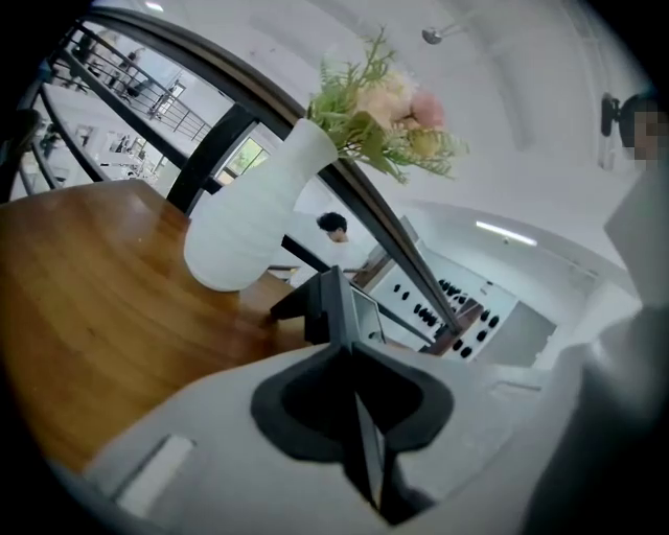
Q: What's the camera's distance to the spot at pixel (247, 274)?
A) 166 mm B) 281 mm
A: A
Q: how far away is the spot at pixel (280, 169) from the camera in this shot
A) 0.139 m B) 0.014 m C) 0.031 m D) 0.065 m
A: A
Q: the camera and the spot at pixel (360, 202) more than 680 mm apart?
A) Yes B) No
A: B
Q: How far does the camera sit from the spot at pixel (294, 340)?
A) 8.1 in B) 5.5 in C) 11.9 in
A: A
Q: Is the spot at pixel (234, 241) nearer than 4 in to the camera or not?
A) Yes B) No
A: B
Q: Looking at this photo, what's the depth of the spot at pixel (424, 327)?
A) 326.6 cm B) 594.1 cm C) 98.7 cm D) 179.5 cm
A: A
